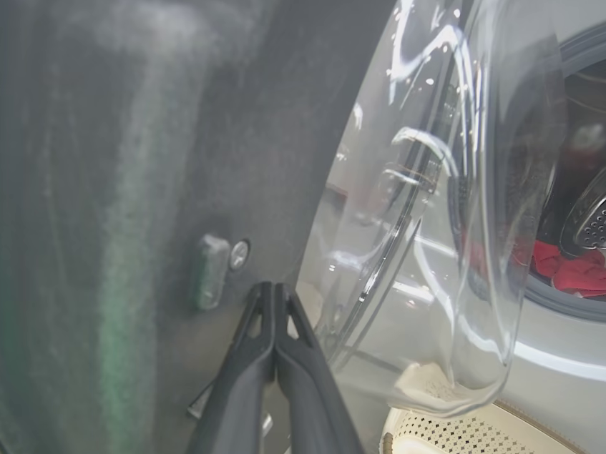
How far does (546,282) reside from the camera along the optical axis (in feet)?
1.549

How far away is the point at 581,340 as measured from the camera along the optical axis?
1.499 feet

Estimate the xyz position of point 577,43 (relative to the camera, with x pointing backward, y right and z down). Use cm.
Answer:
(-38.1, 27.9, -18.6)

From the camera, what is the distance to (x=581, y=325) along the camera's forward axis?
0.455 m

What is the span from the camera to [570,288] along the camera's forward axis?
461 millimetres

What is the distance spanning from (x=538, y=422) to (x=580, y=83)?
44.6 cm

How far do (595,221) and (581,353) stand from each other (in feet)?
0.551

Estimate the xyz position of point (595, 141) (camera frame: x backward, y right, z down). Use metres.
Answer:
(-0.423, 0.331, -0.096)

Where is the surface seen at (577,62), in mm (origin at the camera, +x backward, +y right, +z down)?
(-386, 282, -169)

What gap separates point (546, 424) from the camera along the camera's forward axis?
50.1cm

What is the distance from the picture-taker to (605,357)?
0.445 metres

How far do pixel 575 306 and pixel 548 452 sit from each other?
0.731ft

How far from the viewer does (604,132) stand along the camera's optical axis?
0.415 metres

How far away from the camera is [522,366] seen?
496mm

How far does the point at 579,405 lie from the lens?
1.557 feet
